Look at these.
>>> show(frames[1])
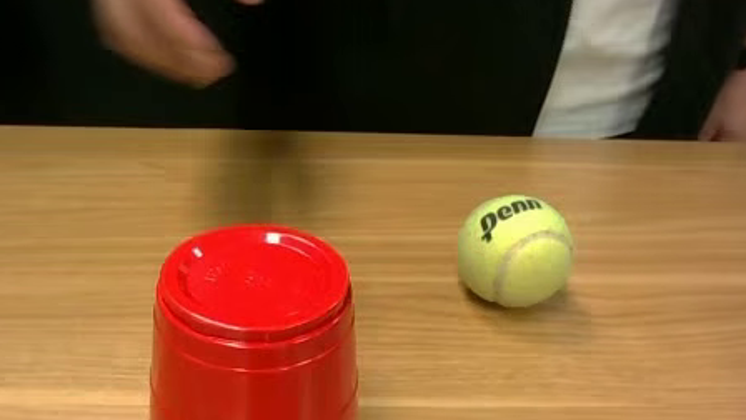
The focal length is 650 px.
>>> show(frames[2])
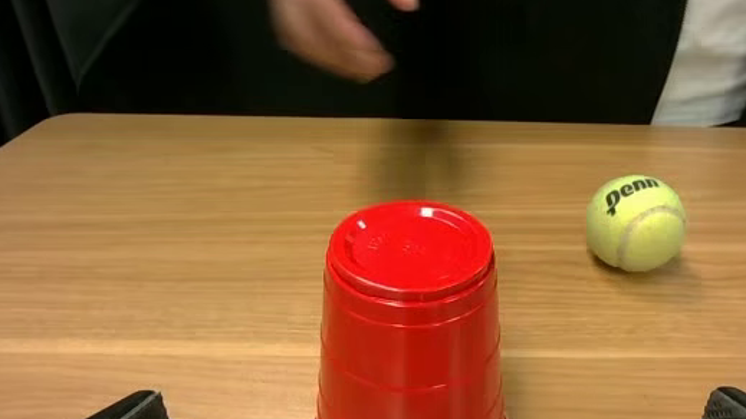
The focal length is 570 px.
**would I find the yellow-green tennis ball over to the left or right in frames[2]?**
Right.

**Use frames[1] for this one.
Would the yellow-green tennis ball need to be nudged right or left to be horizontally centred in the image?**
Left.

